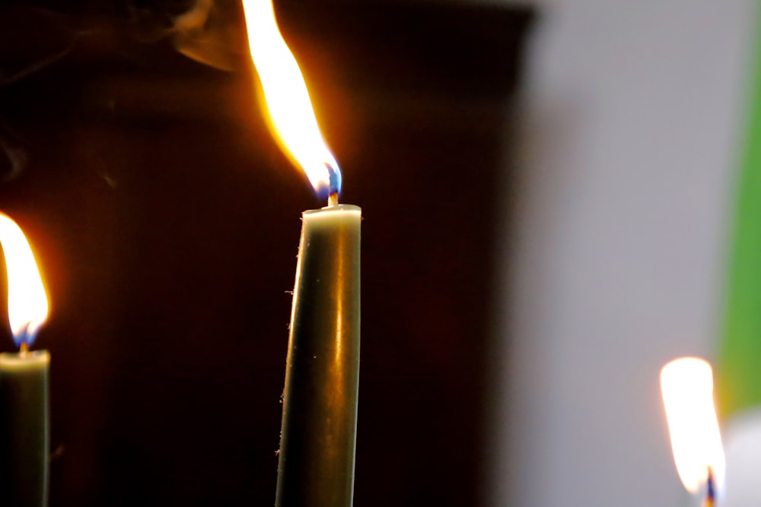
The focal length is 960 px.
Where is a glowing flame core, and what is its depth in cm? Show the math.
Pixel: (692, 421)
Edges: (683, 357), (700, 488)
Span in the image = √((700 - 683)² + (488 - 357)²) = 132 px
Actual span ≈ 3.5 cm
Depth = focal length · actual span / span in the image = 960 · 3.5 / 132 = 25.5 cm
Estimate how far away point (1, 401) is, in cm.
24.6
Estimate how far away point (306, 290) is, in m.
0.21
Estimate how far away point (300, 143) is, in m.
0.23
